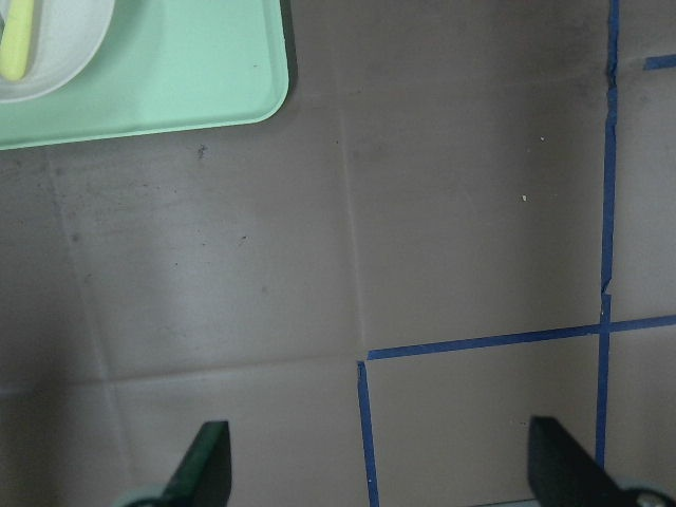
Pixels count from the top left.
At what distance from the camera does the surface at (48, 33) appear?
Maybe 384 mm.
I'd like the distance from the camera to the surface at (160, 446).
It's roughly 488 mm from the lens.
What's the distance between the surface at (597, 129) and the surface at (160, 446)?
Estimated: 505 mm.
